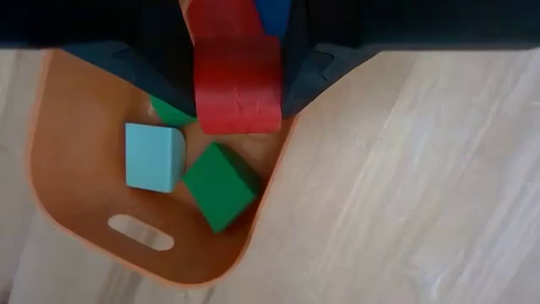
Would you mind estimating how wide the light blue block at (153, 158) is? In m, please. 0.033
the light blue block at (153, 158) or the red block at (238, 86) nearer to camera red block
